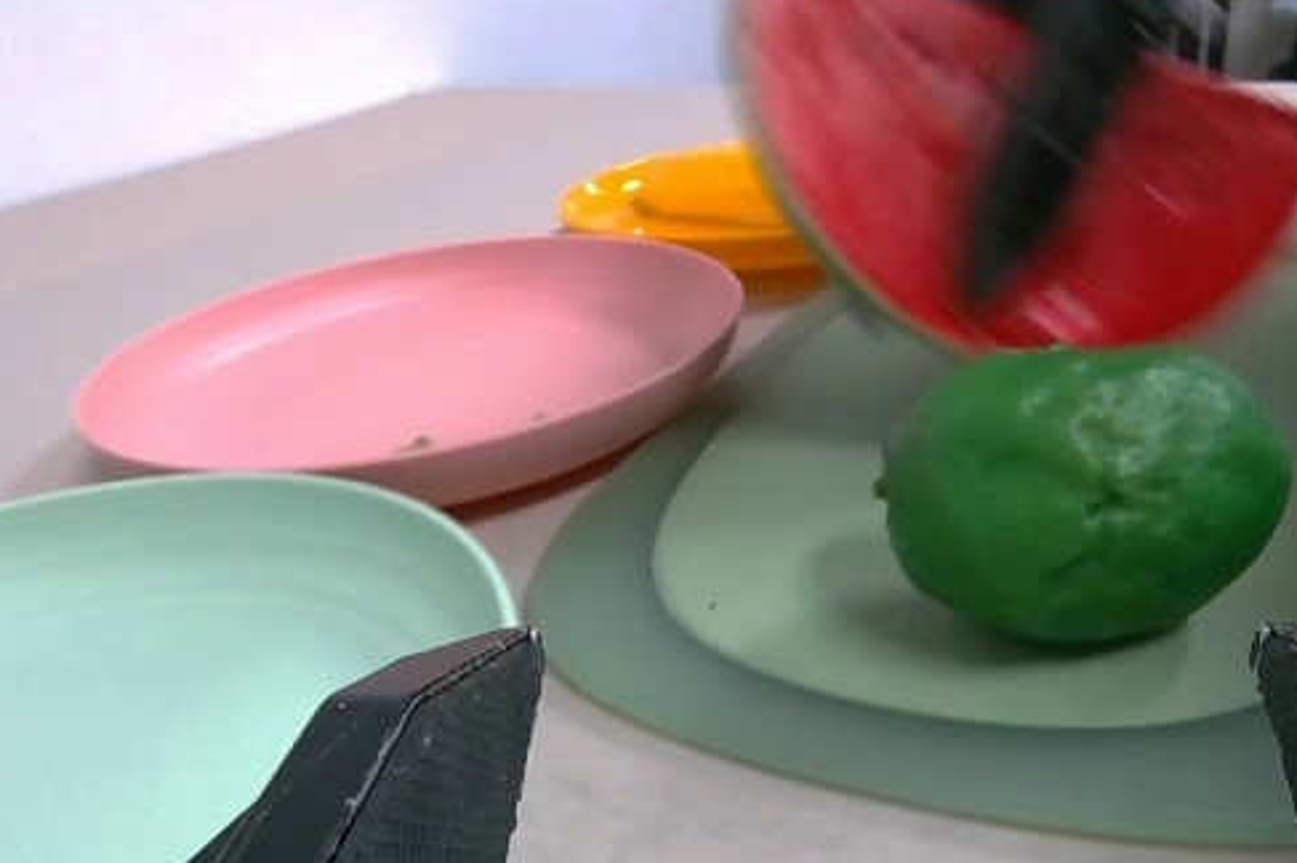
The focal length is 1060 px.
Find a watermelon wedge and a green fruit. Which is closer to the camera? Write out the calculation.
Watermelon wedge: at (877, 73), depth ≈ 23.7 cm
Green fruit: at (1079, 494), depth ≈ 16.7 cm
Compare the depths: 16.7 < 23.7
Closer to the camera: green fruit
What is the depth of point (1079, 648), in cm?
19.4
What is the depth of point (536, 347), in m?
0.35
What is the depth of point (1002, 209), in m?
0.24
